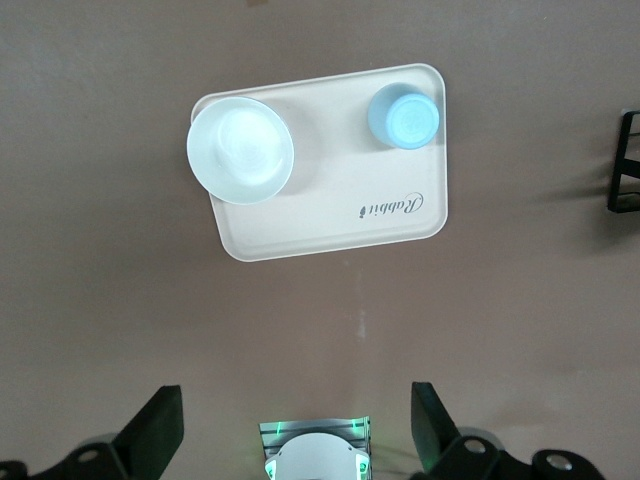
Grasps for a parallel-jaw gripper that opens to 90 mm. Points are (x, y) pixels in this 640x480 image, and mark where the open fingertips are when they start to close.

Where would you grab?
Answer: [[385, 153], [418, 81]]

